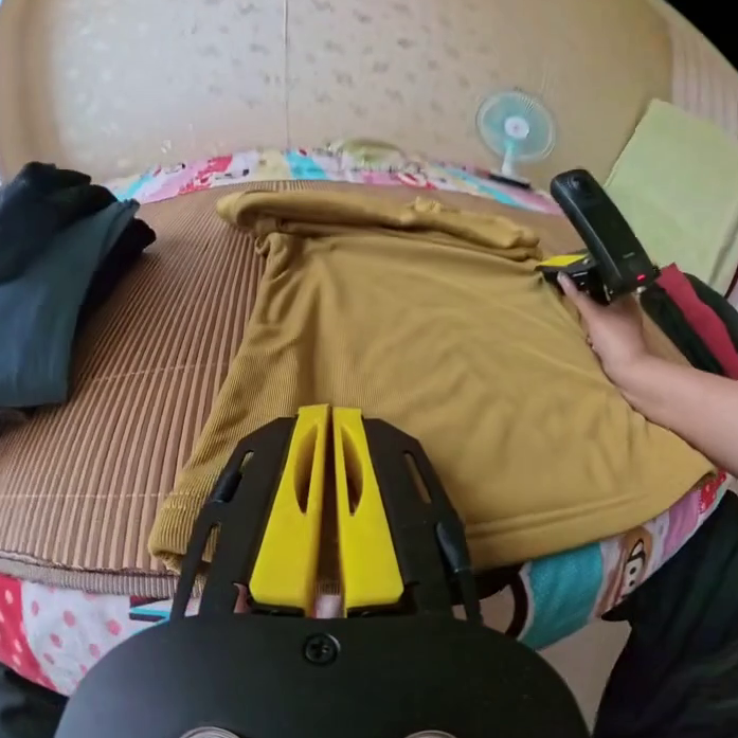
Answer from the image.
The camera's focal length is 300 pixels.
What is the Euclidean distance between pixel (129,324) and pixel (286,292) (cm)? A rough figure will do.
17
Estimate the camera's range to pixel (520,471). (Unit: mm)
179
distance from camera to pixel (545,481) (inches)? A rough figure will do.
7
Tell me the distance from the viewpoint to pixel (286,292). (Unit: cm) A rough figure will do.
30
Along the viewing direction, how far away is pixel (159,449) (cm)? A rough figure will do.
16
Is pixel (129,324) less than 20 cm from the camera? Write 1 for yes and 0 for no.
0
